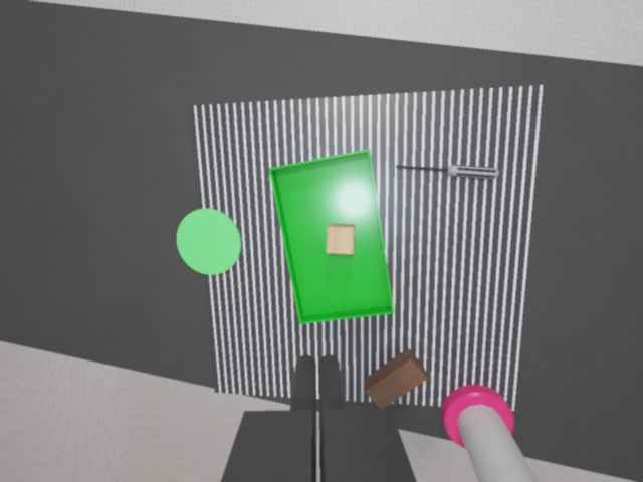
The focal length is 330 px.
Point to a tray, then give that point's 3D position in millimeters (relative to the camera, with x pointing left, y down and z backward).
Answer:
[304,233], at (22, -10, -445)

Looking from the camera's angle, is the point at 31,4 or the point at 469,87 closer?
the point at 469,87

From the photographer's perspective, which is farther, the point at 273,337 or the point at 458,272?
the point at 273,337

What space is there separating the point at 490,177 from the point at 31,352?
199.5cm

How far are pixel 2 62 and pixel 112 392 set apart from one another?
4.894 ft

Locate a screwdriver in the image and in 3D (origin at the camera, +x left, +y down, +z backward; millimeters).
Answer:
[462,171], at (-169, -83, -396)

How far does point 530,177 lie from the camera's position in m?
0.400

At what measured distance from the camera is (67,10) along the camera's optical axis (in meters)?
0.436

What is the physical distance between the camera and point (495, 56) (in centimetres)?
38.3

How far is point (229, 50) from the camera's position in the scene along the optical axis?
0.419 metres

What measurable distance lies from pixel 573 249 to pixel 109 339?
67.0 centimetres

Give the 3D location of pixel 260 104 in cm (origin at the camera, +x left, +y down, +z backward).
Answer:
(7.8, -17.4, -42.5)

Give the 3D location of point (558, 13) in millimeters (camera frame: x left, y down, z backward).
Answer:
(-734, -706, -1028)

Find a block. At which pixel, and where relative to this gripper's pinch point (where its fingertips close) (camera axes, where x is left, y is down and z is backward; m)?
(395,379), offset (-0.099, 0.127, -0.301)

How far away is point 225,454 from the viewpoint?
148.8 cm

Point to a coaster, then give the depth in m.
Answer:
(209, 241), 0.463 m

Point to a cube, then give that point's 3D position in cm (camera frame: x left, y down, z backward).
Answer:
(341, 238), at (-2.4, -0.3, -40.6)

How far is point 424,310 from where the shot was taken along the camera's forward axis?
1.463ft

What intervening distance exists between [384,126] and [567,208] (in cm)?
24.3

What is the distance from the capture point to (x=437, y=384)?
46.2cm

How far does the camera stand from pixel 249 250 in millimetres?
462

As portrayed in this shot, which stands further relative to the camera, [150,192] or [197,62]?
[150,192]
